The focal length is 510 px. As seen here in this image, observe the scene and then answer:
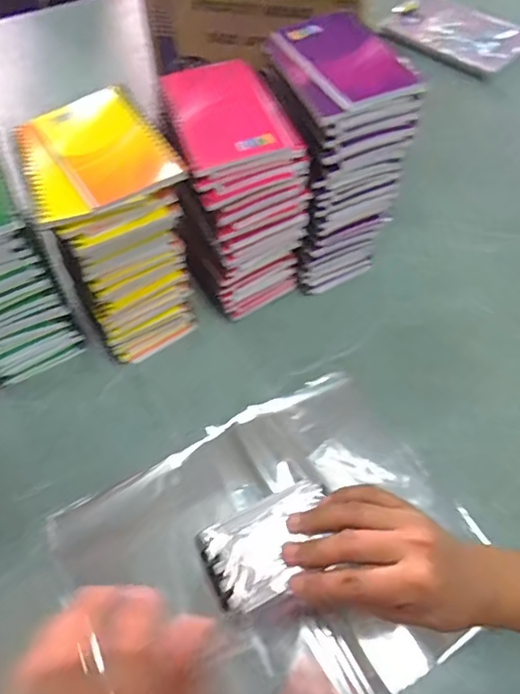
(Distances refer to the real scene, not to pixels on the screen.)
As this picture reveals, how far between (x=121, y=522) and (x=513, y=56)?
2.926 ft

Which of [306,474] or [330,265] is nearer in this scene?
[306,474]

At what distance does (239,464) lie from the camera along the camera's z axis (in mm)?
493

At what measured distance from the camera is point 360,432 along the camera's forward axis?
0.518 metres

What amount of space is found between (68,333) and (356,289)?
32.8 centimetres

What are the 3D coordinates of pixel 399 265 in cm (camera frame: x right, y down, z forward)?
(16.8, -9.8, 62.3)

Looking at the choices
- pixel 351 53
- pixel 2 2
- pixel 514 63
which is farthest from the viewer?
pixel 2 2

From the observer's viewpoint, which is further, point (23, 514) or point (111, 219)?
point (23, 514)

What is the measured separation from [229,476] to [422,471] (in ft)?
0.609

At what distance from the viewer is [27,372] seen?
0.540 meters

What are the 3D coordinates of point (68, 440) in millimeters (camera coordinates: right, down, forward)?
(-191, 93, 506)

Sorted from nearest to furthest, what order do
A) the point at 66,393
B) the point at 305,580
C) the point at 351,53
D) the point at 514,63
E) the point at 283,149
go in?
1. the point at 305,580
2. the point at 283,149
3. the point at 351,53
4. the point at 66,393
5. the point at 514,63

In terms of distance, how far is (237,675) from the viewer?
1.387 feet

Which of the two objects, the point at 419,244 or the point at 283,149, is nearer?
the point at 283,149

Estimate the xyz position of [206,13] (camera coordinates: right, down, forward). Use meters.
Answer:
(-0.072, -0.451, 0.682)

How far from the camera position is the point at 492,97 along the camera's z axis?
79.1 centimetres

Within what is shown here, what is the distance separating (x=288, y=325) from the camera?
58.8cm

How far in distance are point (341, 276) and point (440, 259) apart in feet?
0.427

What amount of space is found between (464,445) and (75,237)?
41.6 centimetres

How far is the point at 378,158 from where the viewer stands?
466mm

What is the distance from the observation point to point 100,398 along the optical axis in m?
0.530

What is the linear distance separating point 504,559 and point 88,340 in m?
0.434

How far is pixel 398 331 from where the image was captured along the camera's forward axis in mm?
584
